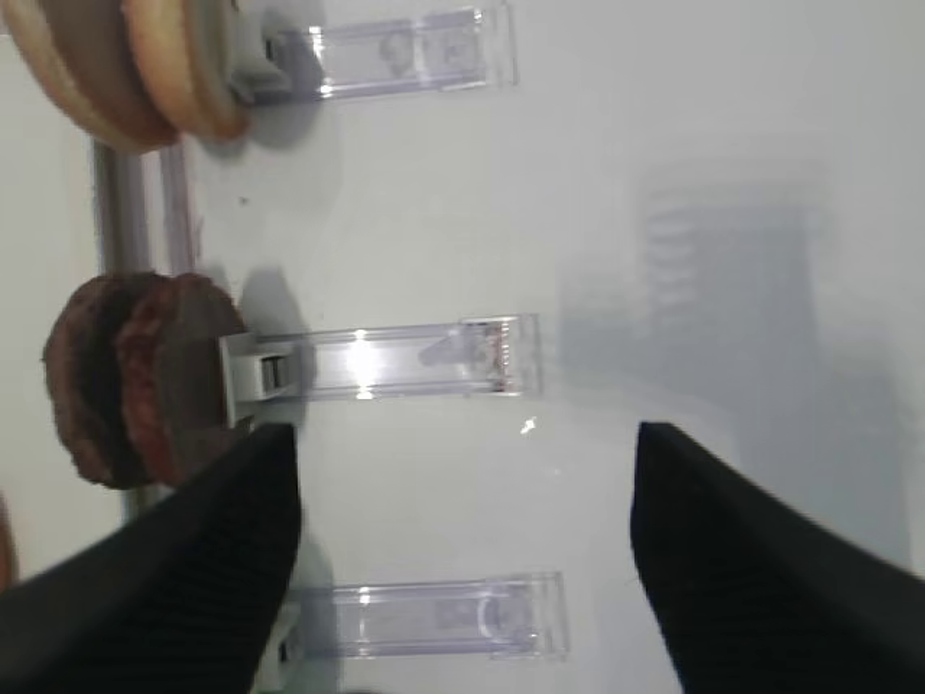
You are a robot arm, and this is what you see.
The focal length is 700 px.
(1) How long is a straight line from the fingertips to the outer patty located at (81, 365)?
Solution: 8 in
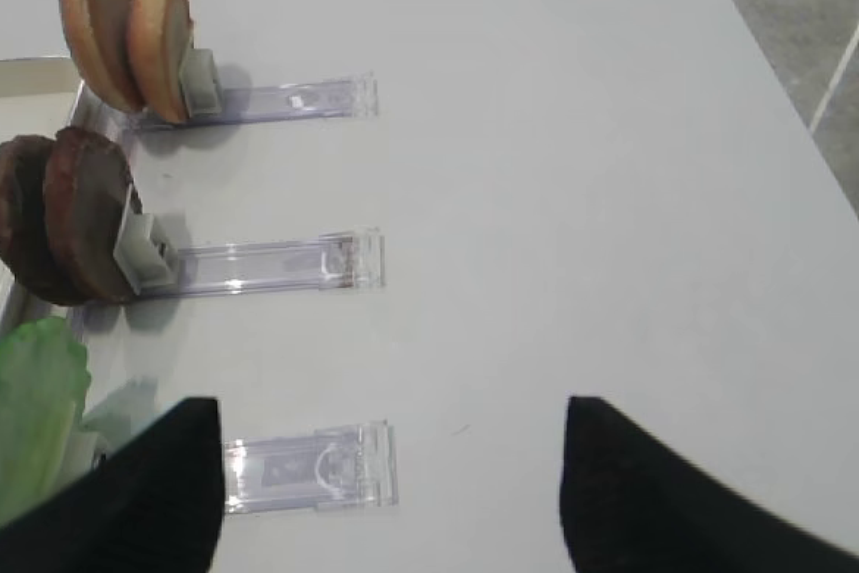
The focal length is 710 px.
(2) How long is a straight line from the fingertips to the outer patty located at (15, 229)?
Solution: 11 in
